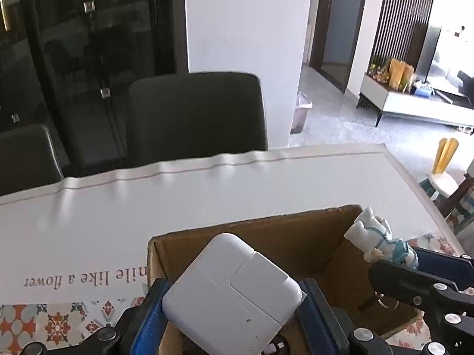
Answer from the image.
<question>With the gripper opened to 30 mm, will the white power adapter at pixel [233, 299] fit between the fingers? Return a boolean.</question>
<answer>false</answer>
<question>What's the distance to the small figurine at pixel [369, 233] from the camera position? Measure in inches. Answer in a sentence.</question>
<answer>The camera sees the small figurine at pixel [369, 233] at a depth of 5.4 in.</answer>
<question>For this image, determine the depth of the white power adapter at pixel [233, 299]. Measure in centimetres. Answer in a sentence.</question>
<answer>From where the picture was taken, the white power adapter at pixel [233, 299] is about 9.5 cm away.</answer>
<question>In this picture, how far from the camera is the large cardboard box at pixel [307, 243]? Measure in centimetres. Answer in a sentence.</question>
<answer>Relative to the camera, the large cardboard box at pixel [307, 243] sits at a depth of 31.4 cm.</answer>
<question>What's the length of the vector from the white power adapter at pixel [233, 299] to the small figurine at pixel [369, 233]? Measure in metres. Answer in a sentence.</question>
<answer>The distance of the white power adapter at pixel [233, 299] from the small figurine at pixel [369, 233] is about 0.090 m.</answer>
